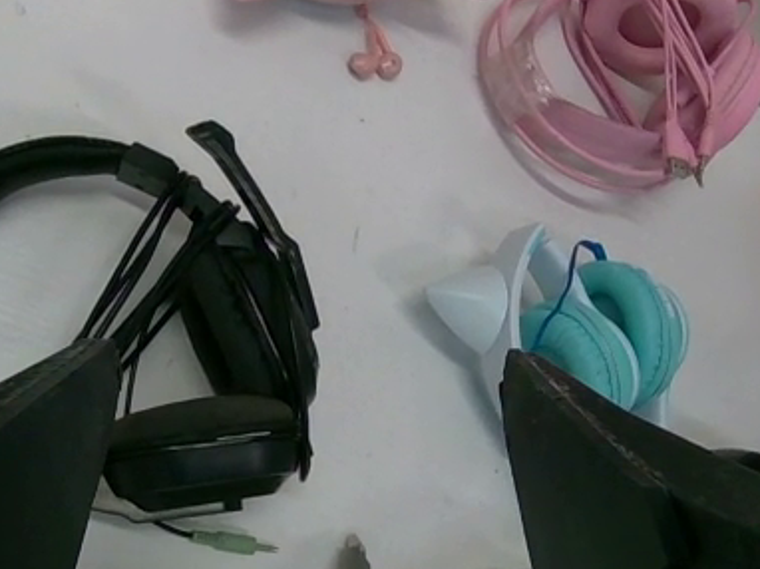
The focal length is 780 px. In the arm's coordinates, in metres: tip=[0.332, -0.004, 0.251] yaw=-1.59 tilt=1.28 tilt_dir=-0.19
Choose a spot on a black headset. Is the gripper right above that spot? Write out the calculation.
Black headset: pixel (195, 331)
Where the gripper would land: (56, 476)
Offset right in the picture ≈ 0.049 m
Offset up in the picture ≈ 0.066 m
Picture right, in the arm's axes = (cos(yaw), sin(yaw)) = (cos(-1.59), sin(-1.59)) = (-0.019, -1.000)
Picture up, in the arm's axes = (-sin(yaw), cos(yaw)) = (1.000, -0.019)
Move = offset right × picture right + offset up × picture up = 0.049 × (-0.019, -1.000) + 0.066 × (1.000, -0.019) = (0.065, -0.050) m
Goal = tip + move = (0.332, -0.004) + (0.065, -0.050) = (0.397, -0.054) m
Distance to move = √(0.065² + (-0.050)²) = 0.082 m
Lined up (within 0.02 m)? 0.082 ≥ 0.02, so no
